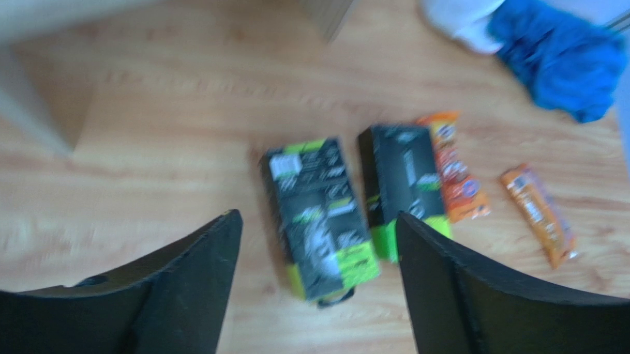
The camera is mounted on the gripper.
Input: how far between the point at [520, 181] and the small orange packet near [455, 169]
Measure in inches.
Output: ~5.7in
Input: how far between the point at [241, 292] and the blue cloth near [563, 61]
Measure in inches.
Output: ~28.5in
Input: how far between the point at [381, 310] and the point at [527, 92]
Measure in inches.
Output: ~20.3in
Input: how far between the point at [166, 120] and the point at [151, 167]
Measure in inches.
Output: ~2.5in
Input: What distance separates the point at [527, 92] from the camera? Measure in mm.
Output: ~648mm
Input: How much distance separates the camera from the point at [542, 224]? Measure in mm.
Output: ~554mm
